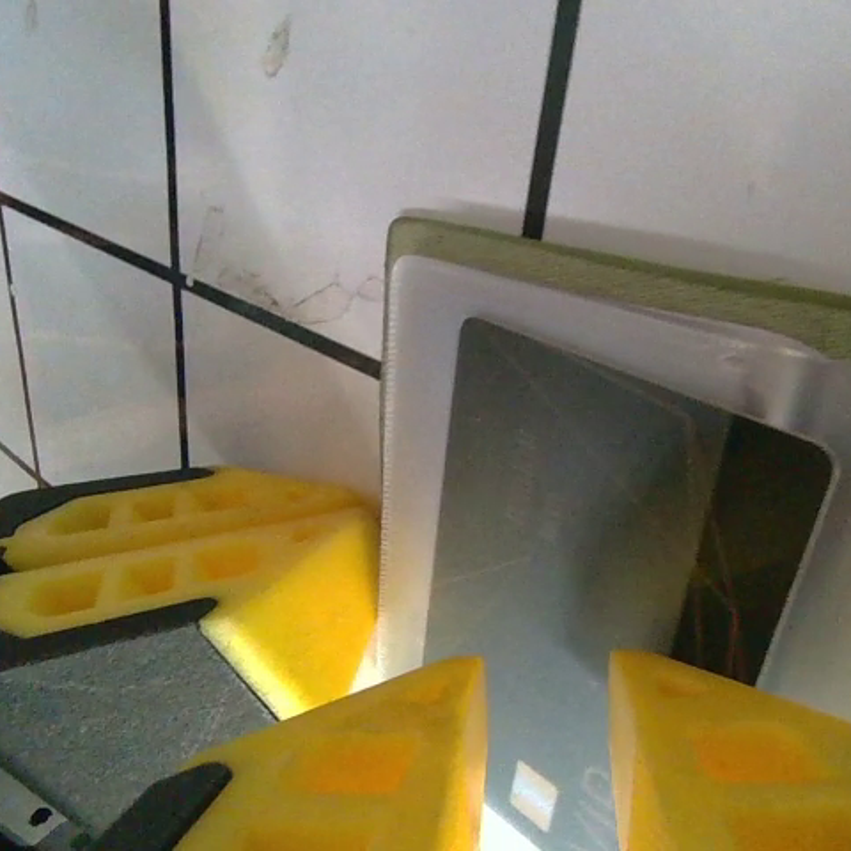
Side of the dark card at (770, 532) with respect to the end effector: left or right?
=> Right
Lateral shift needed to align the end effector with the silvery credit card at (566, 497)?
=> Right 0.3 centimeters
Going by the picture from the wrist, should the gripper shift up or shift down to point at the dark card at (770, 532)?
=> Up
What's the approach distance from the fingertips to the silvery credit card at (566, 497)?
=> 1.7 centimeters
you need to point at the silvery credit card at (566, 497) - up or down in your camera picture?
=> Up
